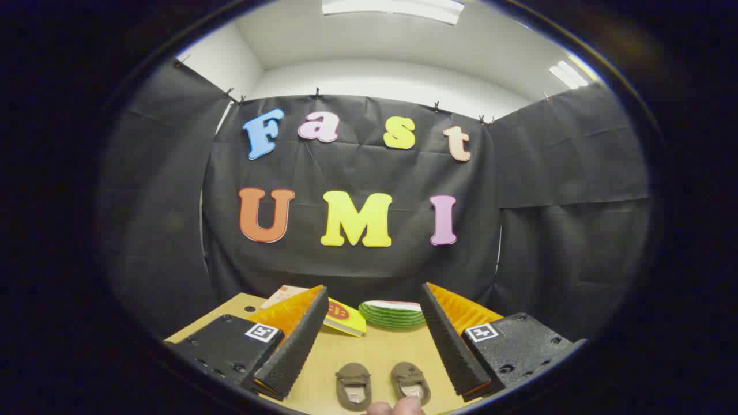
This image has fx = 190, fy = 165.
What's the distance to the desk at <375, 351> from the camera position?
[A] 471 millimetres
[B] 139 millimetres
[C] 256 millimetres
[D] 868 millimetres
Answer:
A
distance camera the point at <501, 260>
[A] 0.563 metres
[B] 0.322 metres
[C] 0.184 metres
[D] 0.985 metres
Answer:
D
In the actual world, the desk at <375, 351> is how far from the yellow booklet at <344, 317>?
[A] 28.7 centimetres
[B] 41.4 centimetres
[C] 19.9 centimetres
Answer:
C
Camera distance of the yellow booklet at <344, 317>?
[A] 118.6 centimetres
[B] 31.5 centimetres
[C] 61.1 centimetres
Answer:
C
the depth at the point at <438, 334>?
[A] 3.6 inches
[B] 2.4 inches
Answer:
A
